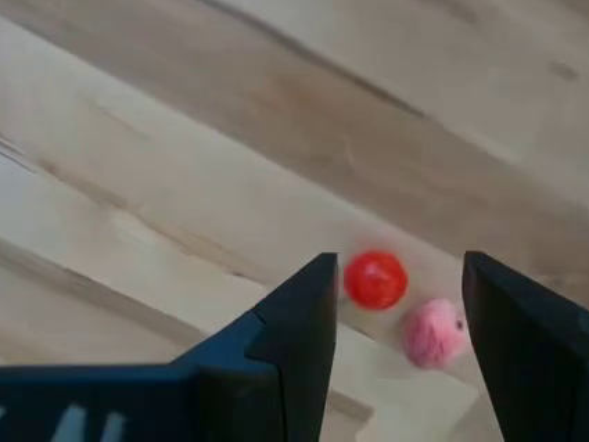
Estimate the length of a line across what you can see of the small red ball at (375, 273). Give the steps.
Real span: about 2.5 cm
Edges: (375, 250), (375, 311)
Span in pixels = 311 - 250 = 61 px
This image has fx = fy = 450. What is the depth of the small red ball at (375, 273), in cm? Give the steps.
Depth = focal length * real span / span in pixels = 450 * 2.5 / 61 = 18.4 cm
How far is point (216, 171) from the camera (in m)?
0.176
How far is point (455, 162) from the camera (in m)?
0.173
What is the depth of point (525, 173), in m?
0.175
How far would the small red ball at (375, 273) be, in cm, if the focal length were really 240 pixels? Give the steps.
Depth = focal length * real span / span in pixels = 240 * 2.5 / 61 = 9.8 cm
